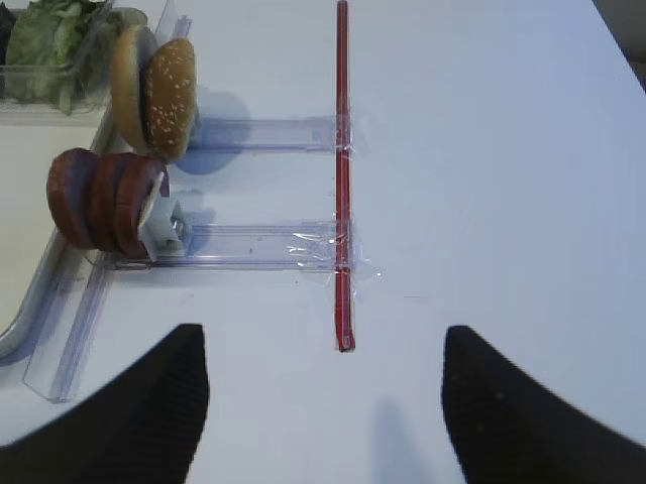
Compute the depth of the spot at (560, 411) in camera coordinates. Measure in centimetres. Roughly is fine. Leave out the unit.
8
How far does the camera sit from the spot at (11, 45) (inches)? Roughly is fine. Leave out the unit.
17
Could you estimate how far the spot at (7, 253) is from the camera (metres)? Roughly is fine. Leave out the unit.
0.35
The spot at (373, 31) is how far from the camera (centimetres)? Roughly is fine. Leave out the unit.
51
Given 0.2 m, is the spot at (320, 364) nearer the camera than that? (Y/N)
N.
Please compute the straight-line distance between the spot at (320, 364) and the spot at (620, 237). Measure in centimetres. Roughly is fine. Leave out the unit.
23
